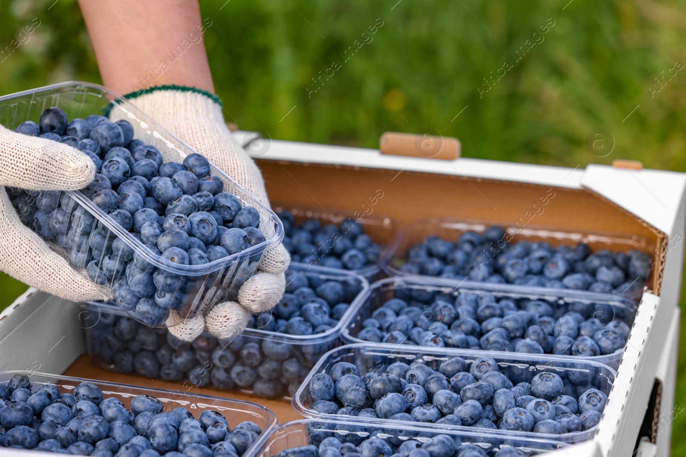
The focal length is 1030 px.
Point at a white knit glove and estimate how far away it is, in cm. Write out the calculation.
Location: (241, 168)
Edges: (189, 90), (245, 327)
Size in pixels = √((245 - 189)² + (327 - 90)²) = 244 px
Physical size ≈ 15.5 cm
Distance = focal length × physical size / size in pixels = 1030 × 15.5 / 244 = 65.4 cm
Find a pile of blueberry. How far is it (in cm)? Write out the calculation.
Location: (462, 396)
Edges: (308, 386), (606, 400)
Size in pixels = √((606 - 308)² + (400 - 386)²) = 298 px
Physical size ≈ 16.5 cm
Distance = focal length × physical size / size in pixels = 1030 × 16.5 / 298 = 57.0 cm
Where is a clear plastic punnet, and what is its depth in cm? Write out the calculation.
Location: (435, 359)
Edges: (306, 378), (608, 392)
Size in pixels = √((608 - 306)² + (392 - 378)²) = 302 px
Physical size ≈ 17.4 cm
Distance = focal length × physical size / size in pixels = 1030 × 17.4 / 302 = 59.3 cm
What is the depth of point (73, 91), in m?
0.65
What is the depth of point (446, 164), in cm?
74.8
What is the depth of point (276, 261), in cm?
60.1
